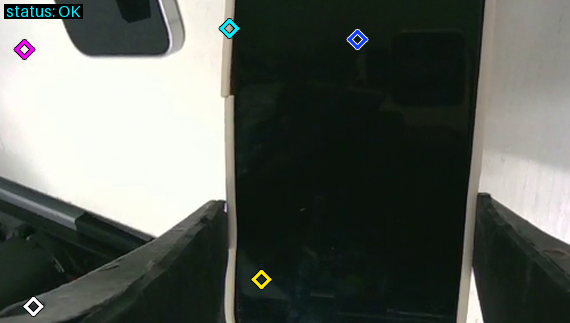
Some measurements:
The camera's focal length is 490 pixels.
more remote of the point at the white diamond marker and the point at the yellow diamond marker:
The point at the yellow diamond marker.
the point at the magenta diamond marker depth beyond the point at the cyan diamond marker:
6.0 in.
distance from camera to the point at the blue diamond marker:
5.1 in.
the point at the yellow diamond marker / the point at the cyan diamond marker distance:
2.9 in.
